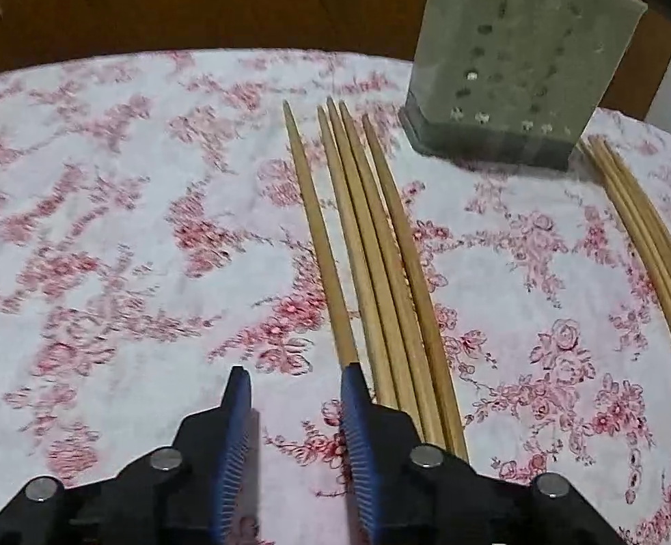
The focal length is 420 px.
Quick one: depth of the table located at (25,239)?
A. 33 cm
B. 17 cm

B.

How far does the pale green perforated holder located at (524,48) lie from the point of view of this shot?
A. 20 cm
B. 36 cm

A.

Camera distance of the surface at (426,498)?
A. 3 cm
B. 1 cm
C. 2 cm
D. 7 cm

D.

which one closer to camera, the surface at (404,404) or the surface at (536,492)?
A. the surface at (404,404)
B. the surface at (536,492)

B.

